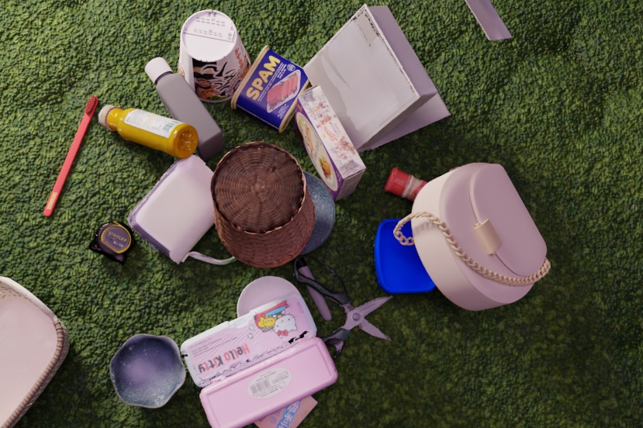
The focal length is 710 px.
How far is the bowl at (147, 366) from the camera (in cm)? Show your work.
Edges: (109, 371), (186, 371)
True size ≈ 11.5 cm
Apparent size = 186 − 109 = 77 px
Distance from the camera = focal length × true size / apparent size = 710 × 11.5 / 77 = 106.0 cm
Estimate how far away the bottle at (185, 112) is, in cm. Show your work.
Edges: (150, 60), (218, 153)
True size ≈ 18.4 cm
Apparent size = √((218 − 150)² + (153 − 60)²) = 115 px
Distance from the camera = focal length × true size / apparent size = 710 × 18.4 / 115 = 113.6 cm
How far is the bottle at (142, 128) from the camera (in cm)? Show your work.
Edges: (98, 113), (197, 146)
True size ≈ 16.2 cm
Apparent size = √((197 − 98)² + (146 − 113)²) = 104 px
Distance from the camera = focal length × true size / apparent size = 710 × 16.2 / 104 = 110.6 cm
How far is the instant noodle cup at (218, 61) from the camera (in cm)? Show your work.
Edges: (212, 9), (212, 102)
True size ≈ 14.9 cm
Apparent size = 102 − 9 = 93 px
Distance from the camera = focal length × true size / apparent size = 710 × 14.9 / 93 = 113.8 cm
